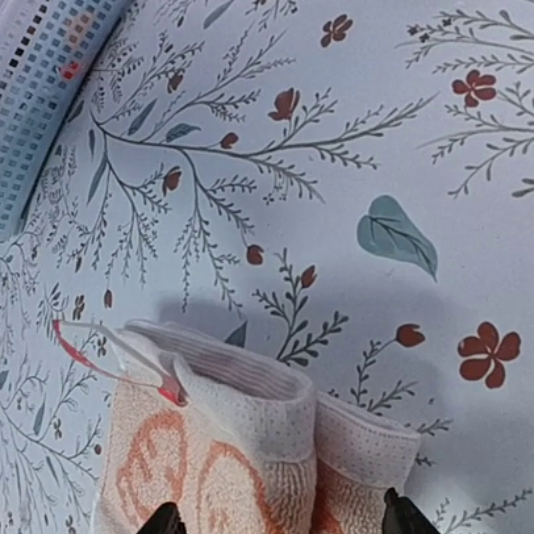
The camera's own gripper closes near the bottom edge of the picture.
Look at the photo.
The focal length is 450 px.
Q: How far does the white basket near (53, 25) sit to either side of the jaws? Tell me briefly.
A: That's 19.3 centimetres to the left.
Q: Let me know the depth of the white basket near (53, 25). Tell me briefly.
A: It's about 30.5 centimetres away.
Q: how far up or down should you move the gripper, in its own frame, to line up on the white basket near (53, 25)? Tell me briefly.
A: Moving 16.4 centimetres up aligns it.
